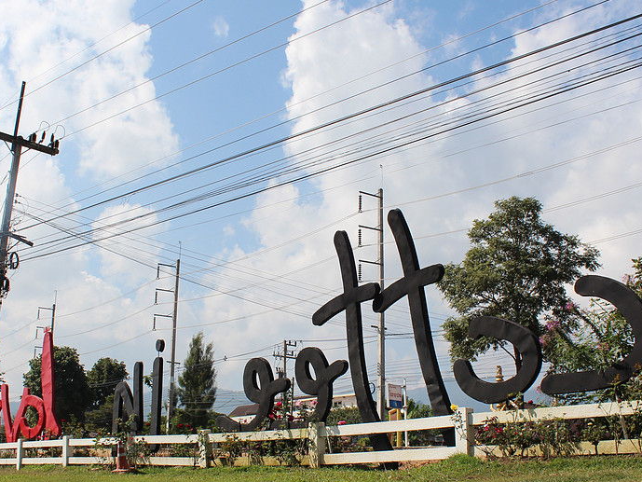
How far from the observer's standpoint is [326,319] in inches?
643

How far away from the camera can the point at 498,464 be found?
38.6 feet

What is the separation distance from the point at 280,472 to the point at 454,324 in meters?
16.7

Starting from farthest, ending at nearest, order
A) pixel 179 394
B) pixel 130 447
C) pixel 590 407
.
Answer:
pixel 179 394, pixel 130 447, pixel 590 407

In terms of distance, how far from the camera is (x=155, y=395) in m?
20.9

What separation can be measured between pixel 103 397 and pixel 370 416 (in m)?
54.6

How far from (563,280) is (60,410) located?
46.2m

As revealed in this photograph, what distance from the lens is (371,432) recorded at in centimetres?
1427

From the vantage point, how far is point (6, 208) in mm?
29112

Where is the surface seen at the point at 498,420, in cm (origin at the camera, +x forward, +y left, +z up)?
(1256, -319, -322)

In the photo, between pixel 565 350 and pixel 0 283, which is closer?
pixel 565 350

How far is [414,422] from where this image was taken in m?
13.4

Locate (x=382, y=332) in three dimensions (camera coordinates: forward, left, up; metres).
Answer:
(32.45, -2.85, -4.27)

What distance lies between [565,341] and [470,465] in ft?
18.0

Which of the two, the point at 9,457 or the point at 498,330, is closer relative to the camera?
the point at 498,330

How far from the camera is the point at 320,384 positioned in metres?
15.9

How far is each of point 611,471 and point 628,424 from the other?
168 centimetres

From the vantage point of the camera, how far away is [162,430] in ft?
101

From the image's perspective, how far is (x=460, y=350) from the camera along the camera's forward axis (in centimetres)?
2929

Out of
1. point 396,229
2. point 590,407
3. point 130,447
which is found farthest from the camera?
point 130,447

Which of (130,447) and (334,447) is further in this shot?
(130,447)

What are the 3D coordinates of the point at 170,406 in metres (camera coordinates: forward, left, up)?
(41.72, 9.15, -10.08)

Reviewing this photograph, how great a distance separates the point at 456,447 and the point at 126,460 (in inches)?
389
